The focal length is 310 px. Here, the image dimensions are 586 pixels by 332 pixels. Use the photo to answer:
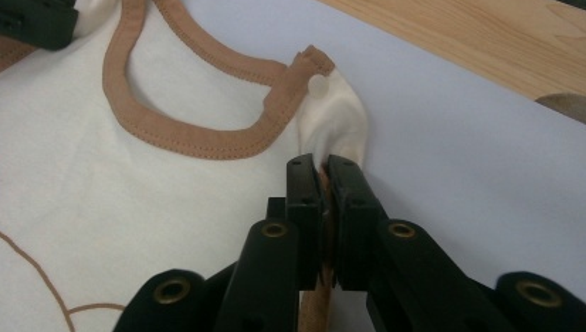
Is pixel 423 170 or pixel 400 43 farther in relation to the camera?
pixel 400 43

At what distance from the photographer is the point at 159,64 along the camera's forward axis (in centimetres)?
14.0

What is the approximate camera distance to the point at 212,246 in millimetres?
105

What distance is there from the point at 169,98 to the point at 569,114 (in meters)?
0.185

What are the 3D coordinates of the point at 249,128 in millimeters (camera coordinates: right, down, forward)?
(-17, -14, 119)

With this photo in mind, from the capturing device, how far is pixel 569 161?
0.115m

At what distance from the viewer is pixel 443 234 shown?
0.341ft

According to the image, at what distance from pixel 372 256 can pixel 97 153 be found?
11.2 centimetres

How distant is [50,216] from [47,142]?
0.034 meters

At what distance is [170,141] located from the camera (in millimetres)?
122

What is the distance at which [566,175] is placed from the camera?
112 mm

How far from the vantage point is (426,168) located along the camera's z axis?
0.114 meters

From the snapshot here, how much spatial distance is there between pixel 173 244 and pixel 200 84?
69 millimetres

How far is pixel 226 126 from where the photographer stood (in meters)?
0.124

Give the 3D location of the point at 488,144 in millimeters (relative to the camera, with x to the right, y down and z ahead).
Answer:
(75, -8, 118)

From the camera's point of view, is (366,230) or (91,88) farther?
(91,88)

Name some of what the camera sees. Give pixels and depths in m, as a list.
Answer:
- shoulder fabric (336, 126): 0.102 m

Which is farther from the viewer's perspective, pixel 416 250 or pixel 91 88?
pixel 91 88
